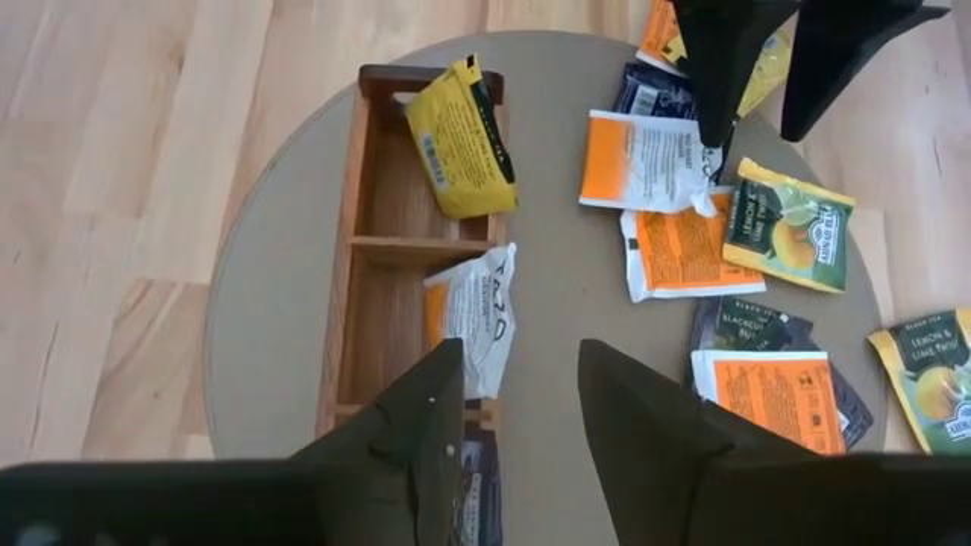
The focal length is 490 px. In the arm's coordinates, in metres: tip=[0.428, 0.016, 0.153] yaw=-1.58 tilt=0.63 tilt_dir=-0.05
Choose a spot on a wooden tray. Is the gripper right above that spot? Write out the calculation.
Wooden tray: pixel (398, 241)
Spot straight below the gripper: (501, 382)
Offset right in the picture ~ -0.046 m
Offset up in the picture ~ 0.065 m
Picture right, in the arm's axes = (cos(yaw), sin(yaw)) = (cos(-1.58), sin(-1.58)) = (-0.009, -1.000)
Picture up, in the arm's axes = (-sin(yaw), cos(yaw)) = (1.000, -0.009)
Move = offset right * picture right + offset up * picture up = -0.046 * (-0.009, -1.000) + 0.065 * (1.000, -0.009) = (0.065, 0.045) m
New position = tip + move = (0.428, 0.016) + (0.065, 0.045) = (0.493, 0.061) m
Length of the move = sqrt(0.065**2 + 0.045**2) = 0.079 m
Lined up (within 0.02 m)? 0.079 >= 0.02, so no
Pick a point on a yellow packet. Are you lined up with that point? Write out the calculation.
Yellow packet: pixel (465, 140)
Spot straight below the gripper: (501, 382)
Offset right in the picture ~ -0.015 m
Offset up in the picture ~ 0.107 m
Picture right, in the arm's axes = (cos(yaw), sin(yaw)) = (cos(-1.58), sin(-1.58)) = (-0.009, -1.000)
Picture up, in the arm's axes = (-sin(yaw), cos(yaw)) = (1.000, -0.009)
Move = offset right * picture right + offset up * picture up = -0.015 * (-0.009, -1.000) + 0.107 * (1.000, -0.009) = (0.107, 0.014) m
New position = tip + move = (0.428, 0.016) + (0.107, 0.014) = (0.535, 0.030) m
Length of the move = sqrt(0.107**2 + 0.014**2) = 0.108 m
Lined up (within 0.02 m)? 0.108 >= 0.02, so no
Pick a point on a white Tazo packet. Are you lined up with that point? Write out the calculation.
White Tazo packet: pixel (484, 317)
Spot straight below the gripper: (501, 382)
Offset right in the picture ~ -0.006 m
Offset up in the picture ~ 0.027 m
Picture right, in the arm's axes = (cos(yaw), sin(yaw)) = (cos(-1.58), sin(-1.58)) = (-0.009, -1.000)
Picture up, in the arm's axes = (-sin(yaw), cos(yaw)) = (1.000, -0.009)
Move = offset right * picture right + offset up * picture up = -0.006 * (-0.009, -1.000) + 0.027 * (1.000, -0.009) = (0.027, 0.006) m
New position = tip + move = (0.428, 0.016) + (0.027, 0.006) = (0.455, 0.022) m
Length of the move = sqrt(0.027**2 + 0.006**2) = 0.028 m
Lined up (within 0.02 m)? 0.028 >= 0.02, so no
